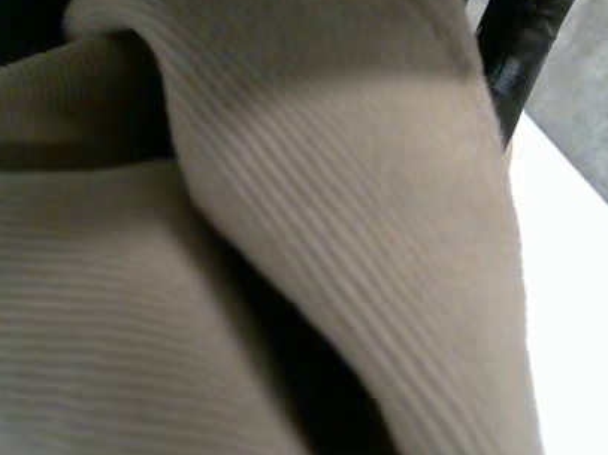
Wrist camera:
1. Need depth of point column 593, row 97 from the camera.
57.1 centimetres from the camera.
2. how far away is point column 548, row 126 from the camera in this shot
Maybe 59.9 centimetres.
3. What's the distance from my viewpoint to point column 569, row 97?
Depth: 58.4 centimetres.
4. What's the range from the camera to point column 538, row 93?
60.2 centimetres, roughly.
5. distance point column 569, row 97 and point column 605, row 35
They're about 6.6 centimetres apart.
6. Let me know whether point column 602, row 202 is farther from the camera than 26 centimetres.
Yes
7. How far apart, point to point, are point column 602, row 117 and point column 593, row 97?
They're about 2.1 centimetres apart.
